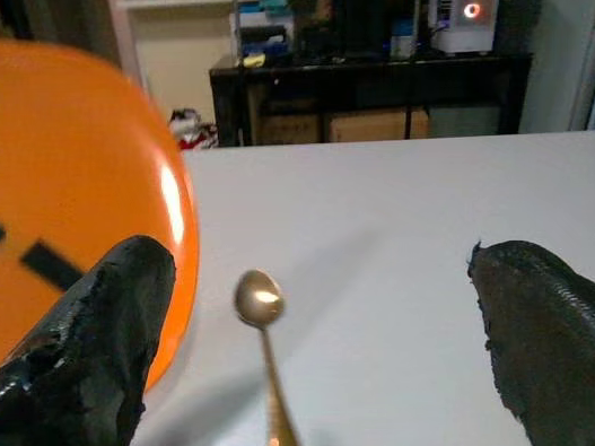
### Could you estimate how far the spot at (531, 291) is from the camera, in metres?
approx. 0.079 m

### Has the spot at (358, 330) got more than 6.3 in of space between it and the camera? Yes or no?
yes

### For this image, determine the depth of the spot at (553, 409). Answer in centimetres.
approx. 7.5 cm

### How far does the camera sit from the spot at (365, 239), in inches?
approx. 19.1 in

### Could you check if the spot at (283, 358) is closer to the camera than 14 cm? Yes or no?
no

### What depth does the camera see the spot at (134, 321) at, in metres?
approx. 0.079 m

